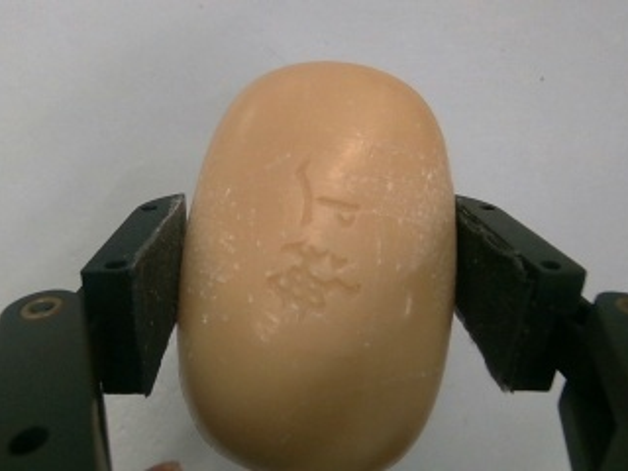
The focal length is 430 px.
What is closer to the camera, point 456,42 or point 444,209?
point 444,209

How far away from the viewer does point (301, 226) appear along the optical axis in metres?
0.082

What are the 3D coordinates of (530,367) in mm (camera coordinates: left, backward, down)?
(-39, -80, 24)

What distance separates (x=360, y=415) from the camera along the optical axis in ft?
0.264

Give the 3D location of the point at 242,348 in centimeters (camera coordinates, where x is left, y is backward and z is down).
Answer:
(1.4, -8.0, 2.1)

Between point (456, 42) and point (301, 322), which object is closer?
point (301, 322)

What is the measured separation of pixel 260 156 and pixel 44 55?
0.462ft

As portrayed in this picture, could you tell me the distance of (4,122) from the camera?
0.529ft

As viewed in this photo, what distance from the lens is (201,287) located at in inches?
3.38

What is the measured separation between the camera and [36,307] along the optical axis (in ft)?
0.230

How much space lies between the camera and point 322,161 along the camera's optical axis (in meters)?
0.086

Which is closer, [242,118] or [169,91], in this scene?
[242,118]

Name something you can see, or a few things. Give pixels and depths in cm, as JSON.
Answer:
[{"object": "peach-coloured oval soap bar", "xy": [316, 265], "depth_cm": 8.0}]

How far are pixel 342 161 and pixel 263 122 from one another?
0.80 inches

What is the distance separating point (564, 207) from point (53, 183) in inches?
7.74

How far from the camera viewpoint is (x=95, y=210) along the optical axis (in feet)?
0.511

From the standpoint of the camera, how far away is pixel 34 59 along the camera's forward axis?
16.8 centimetres

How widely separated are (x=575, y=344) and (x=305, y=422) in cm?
4.9
